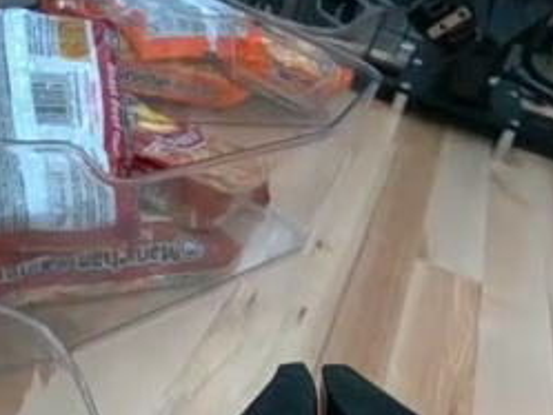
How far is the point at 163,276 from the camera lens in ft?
1.188

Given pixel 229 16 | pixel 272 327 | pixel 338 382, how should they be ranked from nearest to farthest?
pixel 338 382 → pixel 272 327 → pixel 229 16

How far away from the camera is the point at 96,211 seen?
12.17 inches

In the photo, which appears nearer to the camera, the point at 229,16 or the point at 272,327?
the point at 272,327

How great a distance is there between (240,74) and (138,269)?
278 mm

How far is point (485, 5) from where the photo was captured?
1.857 feet

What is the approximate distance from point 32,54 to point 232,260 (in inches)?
5.95

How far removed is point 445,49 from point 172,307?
1.281 feet

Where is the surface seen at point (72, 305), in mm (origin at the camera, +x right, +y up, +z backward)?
(-98, -47, -337)

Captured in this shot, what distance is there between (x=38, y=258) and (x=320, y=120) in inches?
14.88

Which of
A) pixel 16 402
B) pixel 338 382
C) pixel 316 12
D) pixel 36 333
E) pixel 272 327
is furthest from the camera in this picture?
pixel 316 12

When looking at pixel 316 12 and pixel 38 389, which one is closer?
pixel 38 389

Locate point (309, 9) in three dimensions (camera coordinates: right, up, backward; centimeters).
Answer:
(3.0, 18.5, -69.8)

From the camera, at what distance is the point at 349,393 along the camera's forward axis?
0.300 ft

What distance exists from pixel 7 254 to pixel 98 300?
0.058 m

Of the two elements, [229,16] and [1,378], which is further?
[229,16]

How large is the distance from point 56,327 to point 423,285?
0.746 ft

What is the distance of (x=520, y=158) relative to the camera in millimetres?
726

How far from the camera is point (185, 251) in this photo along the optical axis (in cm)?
36.3

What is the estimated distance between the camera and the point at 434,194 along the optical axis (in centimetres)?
58.4

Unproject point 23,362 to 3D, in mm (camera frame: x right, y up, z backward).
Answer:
(-109, -67, -300)

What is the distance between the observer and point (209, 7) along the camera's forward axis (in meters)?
0.588

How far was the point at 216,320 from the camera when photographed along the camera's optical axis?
0.362 meters
